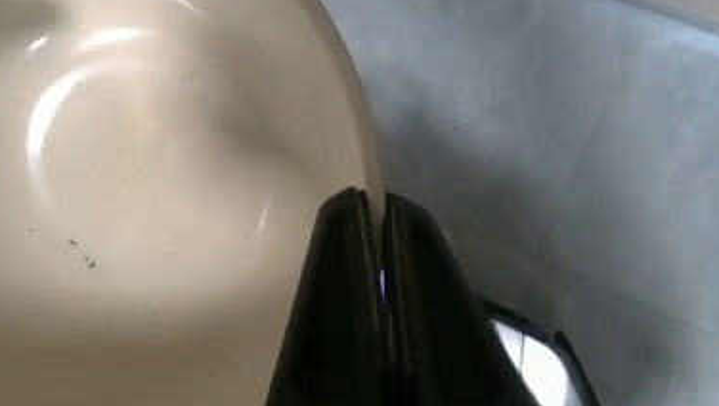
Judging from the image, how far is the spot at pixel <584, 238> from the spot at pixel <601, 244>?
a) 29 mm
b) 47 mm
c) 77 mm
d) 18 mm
d)

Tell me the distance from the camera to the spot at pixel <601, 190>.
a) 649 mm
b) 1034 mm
a)

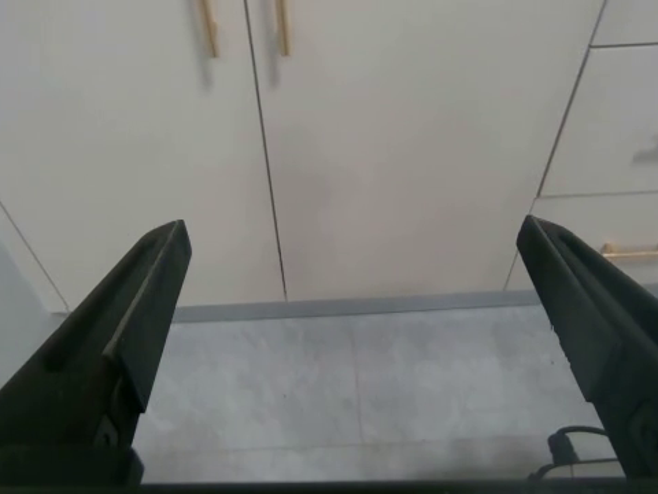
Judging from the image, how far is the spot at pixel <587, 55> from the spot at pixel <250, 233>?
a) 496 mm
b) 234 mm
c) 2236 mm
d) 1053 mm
a)

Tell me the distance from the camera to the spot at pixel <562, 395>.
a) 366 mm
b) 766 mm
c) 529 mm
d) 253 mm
b)

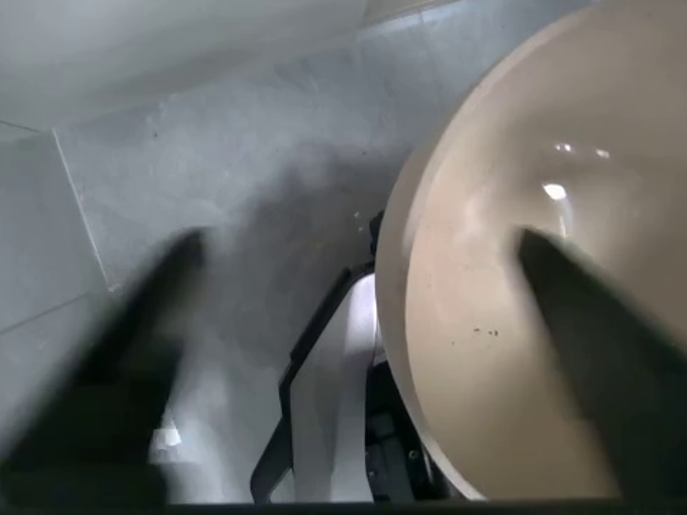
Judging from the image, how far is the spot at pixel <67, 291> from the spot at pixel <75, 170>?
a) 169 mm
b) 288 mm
a)

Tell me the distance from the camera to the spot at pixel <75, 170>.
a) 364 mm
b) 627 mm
b)

